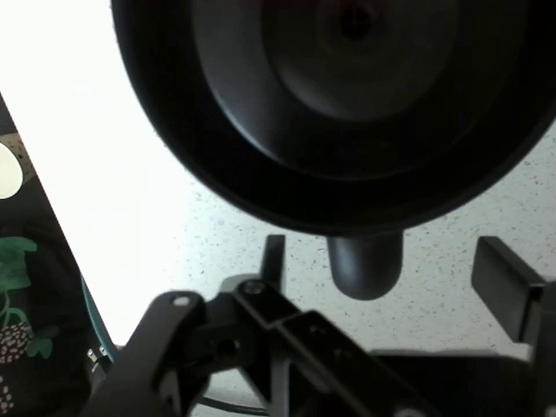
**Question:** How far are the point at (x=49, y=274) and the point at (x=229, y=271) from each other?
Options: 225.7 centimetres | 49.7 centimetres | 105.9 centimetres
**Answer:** 49.7 centimetres

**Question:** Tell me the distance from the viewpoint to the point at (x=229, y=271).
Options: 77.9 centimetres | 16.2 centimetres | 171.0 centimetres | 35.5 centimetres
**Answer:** 35.5 centimetres

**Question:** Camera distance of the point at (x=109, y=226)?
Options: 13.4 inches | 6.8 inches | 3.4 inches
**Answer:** 13.4 inches

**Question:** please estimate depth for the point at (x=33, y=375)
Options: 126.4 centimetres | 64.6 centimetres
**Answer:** 64.6 centimetres

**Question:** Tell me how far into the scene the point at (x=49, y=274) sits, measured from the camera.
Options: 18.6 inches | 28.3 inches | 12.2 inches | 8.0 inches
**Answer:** 28.3 inches

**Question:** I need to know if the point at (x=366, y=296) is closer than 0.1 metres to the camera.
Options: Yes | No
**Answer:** No

